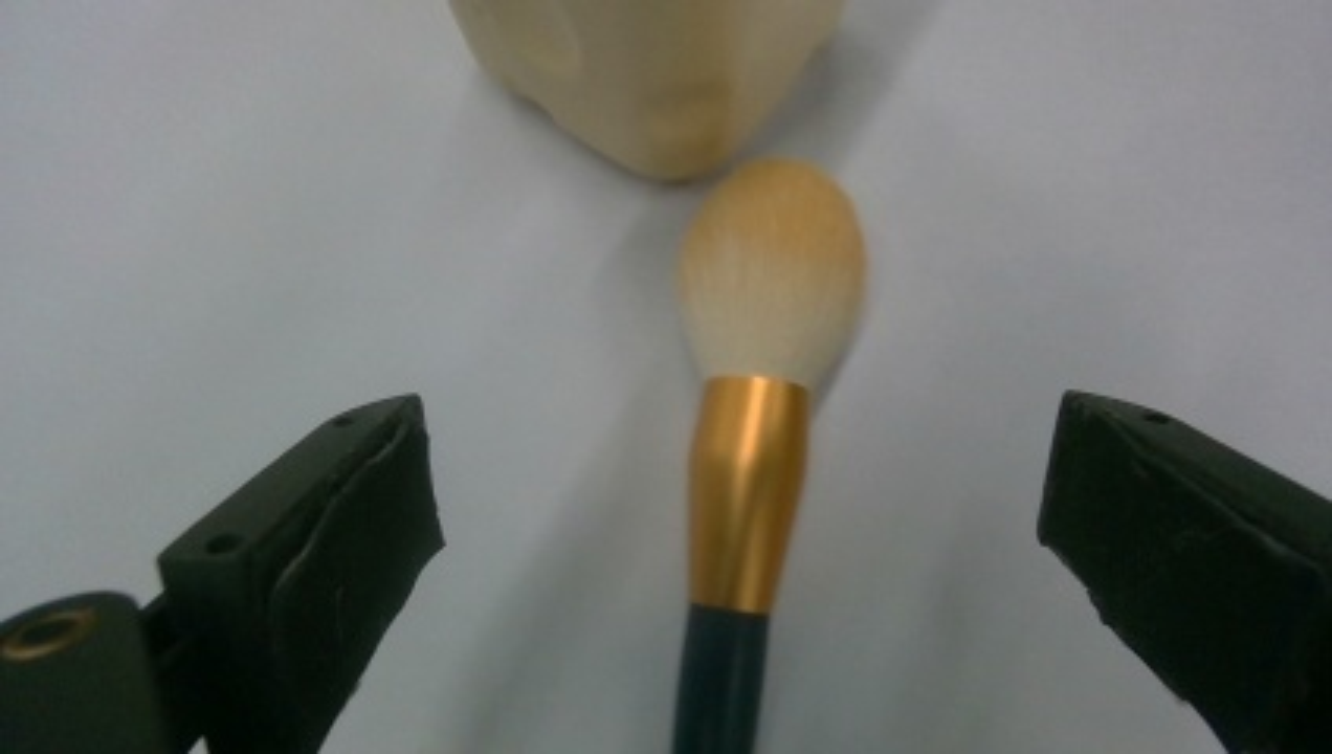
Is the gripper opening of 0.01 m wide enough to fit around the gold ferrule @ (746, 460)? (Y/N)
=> N.
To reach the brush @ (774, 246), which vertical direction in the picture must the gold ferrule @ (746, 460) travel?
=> Up.
